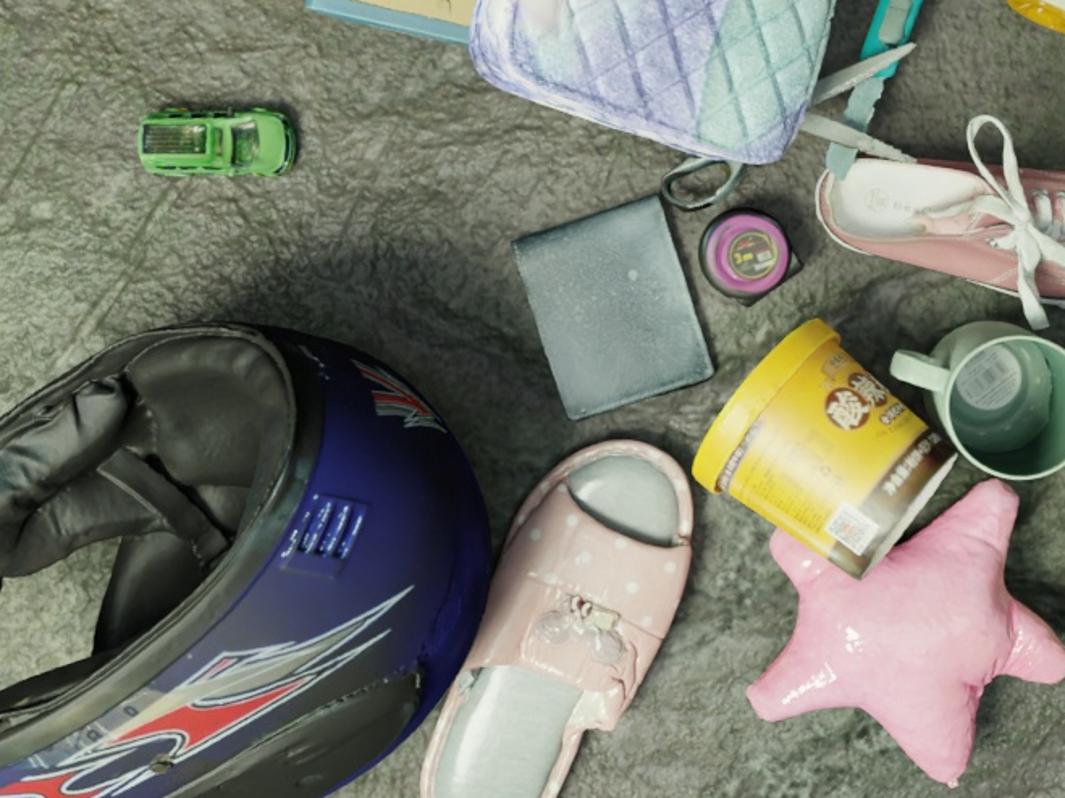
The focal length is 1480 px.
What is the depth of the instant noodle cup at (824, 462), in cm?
85.5
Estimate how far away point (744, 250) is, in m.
0.884
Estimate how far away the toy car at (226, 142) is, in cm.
89.0
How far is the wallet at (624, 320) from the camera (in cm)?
91.2
